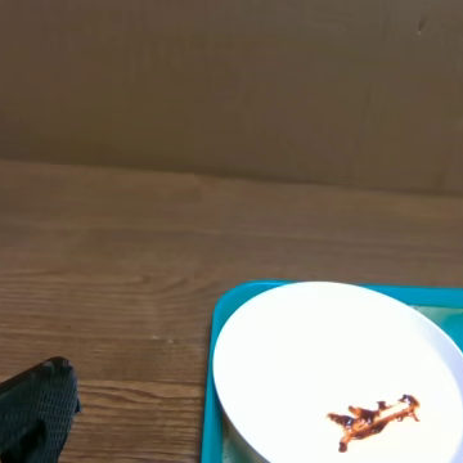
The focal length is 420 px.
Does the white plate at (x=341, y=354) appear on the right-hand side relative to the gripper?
Yep.
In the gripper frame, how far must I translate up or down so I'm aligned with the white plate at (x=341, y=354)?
Down: 6.1 inches.
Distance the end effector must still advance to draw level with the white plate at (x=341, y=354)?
7.1 inches.
